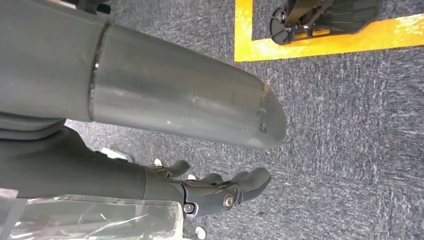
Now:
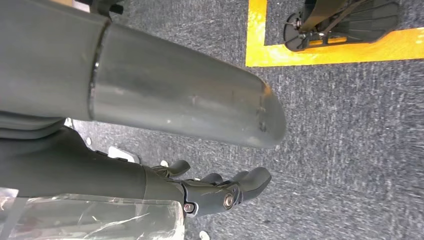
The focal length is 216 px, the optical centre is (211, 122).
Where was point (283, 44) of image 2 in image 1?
[270, 38]
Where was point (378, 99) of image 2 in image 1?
[362, 87]
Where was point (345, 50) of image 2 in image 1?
[329, 41]
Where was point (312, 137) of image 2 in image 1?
[301, 127]
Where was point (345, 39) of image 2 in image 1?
[328, 31]
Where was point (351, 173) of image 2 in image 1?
[339, 161]
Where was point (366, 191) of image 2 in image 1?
[354, 177]
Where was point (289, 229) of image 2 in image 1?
[282, 219]
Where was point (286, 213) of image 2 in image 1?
[279, 204]
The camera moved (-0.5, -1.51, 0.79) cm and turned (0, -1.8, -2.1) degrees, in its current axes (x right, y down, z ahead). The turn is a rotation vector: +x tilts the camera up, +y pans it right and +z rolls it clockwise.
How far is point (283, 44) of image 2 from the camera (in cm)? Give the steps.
In image 1: (270, 38)
Lens distortion: small
With the camera's turn undone = (270, 38) rotated by (0, 1.8, 2.1) degrees = (280, 40)
Disparity in y = 40 - 44 = -4 px, too small to triangulate
Depth by eye: about 61.3 cm
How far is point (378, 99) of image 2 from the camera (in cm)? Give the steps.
In image 1: (362, 87)
Lens distortion: small
With the camera's turn undone = (362, 87) rotated by (0, 1.8, 2.1) degrees = (374, 92)
Disparity in y = 92 - 99 = -7 px, too small to triangulate
Depth by eye: about 48.3 cm
